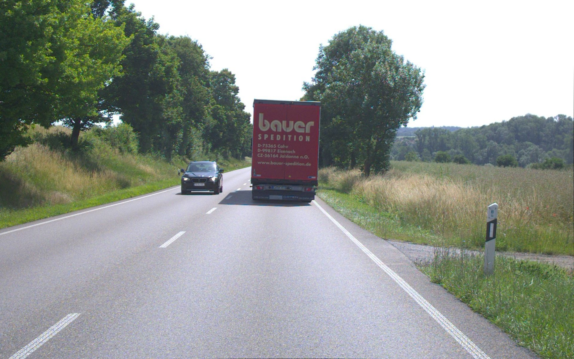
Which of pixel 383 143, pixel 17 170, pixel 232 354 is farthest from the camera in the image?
pixel 383 143

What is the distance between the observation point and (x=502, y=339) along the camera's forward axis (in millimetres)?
9055

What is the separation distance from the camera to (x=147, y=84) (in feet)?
181

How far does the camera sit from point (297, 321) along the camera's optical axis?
984 cm

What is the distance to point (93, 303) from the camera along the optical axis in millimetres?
10957

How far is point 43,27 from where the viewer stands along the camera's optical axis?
28.1m

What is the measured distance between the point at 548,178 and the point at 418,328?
71.0 feet

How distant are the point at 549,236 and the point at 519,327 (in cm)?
1298

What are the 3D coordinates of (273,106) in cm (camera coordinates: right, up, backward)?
(-42, 258, -3816)

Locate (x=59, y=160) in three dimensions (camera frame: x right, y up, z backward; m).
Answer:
(-10.41, 0.71, -47.28)

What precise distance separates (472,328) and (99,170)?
4267cm

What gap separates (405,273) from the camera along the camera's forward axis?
1441 centimetres

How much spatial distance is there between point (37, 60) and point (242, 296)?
1802 cm

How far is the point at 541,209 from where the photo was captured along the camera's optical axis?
26.5 meters

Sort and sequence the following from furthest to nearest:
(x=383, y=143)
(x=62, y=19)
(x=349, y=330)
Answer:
(x=383, y=143), (x=62, y=19), (x=349, y=330)

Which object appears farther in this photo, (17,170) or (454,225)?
(17,170)

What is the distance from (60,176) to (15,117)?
9.08 metres

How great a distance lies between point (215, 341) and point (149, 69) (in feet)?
166

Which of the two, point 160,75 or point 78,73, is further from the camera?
point 160,75

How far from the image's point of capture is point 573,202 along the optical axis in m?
24.9

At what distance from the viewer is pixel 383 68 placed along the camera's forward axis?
5814cm

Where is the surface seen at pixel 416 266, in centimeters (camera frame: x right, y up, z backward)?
(201, -137, -1562)

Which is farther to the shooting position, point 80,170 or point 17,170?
point 80,170
